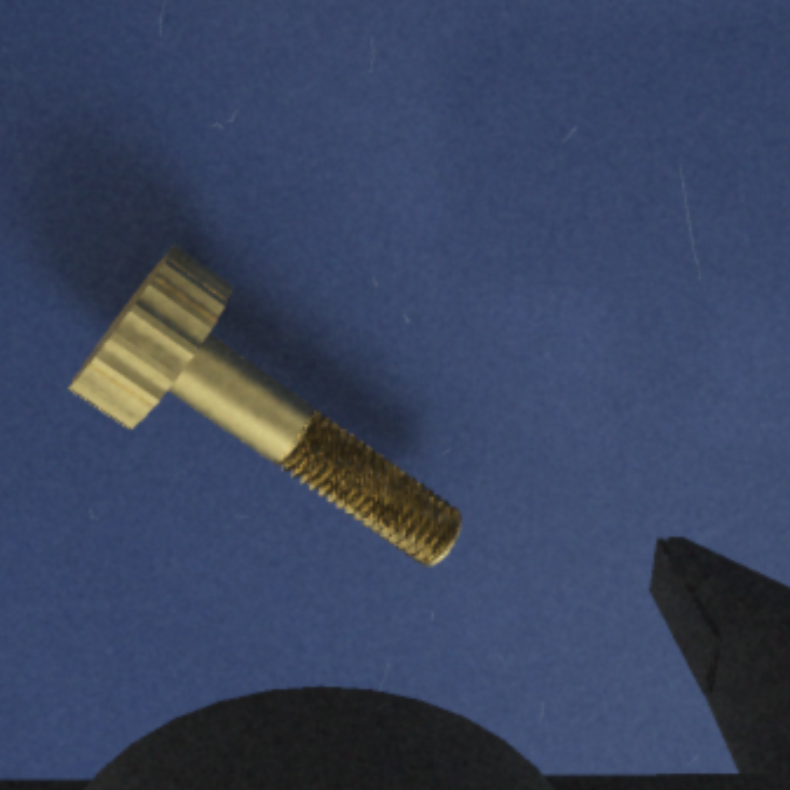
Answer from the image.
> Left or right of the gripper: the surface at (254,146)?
left
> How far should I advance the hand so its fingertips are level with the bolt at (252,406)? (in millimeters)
55
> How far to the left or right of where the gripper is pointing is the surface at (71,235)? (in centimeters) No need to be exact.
left by 6
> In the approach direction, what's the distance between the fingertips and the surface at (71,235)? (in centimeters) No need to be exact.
8
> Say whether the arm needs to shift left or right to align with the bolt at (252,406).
left
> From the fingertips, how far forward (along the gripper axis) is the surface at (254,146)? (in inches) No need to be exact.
3
